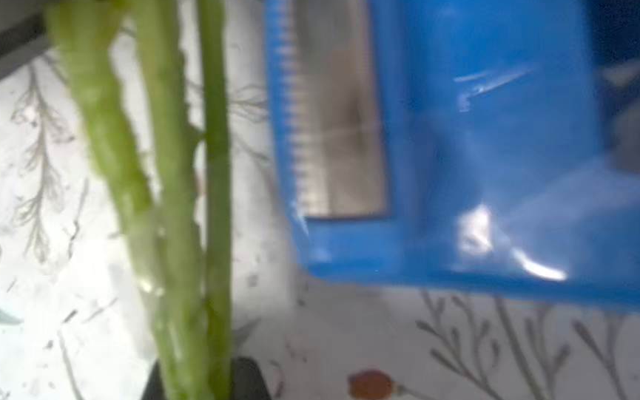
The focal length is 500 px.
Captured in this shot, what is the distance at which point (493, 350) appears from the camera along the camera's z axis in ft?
0.34

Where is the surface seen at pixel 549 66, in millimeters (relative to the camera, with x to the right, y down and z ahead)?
(26, -15, 65)

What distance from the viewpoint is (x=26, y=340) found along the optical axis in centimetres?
10.9

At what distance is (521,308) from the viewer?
0.10 meters

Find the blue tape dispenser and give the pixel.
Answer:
(502, 134)

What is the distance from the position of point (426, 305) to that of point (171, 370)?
0.05 metres

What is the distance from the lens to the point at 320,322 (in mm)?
104

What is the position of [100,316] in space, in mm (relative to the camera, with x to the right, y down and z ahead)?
(-49, 24, 107)

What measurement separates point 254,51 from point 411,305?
0.177ft

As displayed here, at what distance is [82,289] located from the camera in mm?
107

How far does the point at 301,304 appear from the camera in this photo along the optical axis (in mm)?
104

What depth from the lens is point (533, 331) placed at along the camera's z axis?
101 millimetres

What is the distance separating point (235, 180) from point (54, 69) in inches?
1.92

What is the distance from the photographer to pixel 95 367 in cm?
10.9
